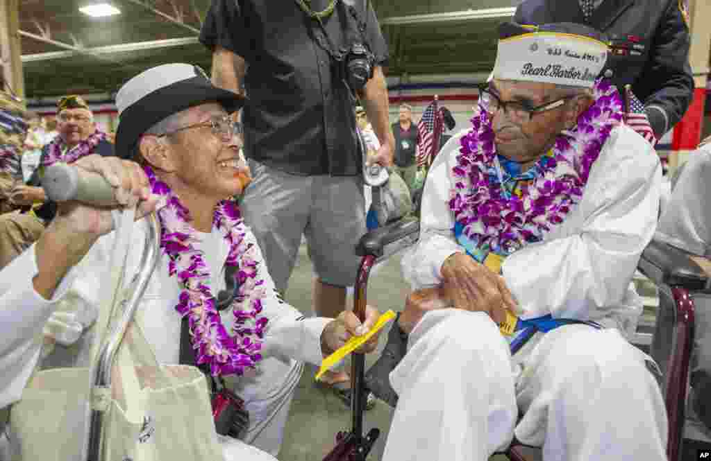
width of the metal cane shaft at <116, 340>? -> 2.5 centimeters
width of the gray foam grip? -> 4.1 centimeters
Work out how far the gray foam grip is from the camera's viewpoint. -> 86.7 centimeters
